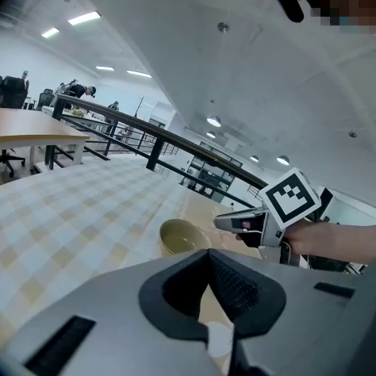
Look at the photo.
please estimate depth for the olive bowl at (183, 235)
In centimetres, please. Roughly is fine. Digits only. 29
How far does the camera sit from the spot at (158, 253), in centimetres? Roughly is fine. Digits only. 24
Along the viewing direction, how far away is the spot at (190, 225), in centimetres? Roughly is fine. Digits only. 29
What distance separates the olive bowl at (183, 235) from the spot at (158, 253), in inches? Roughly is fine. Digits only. 3
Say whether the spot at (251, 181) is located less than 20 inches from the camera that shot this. No
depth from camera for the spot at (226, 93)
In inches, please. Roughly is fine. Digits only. 124
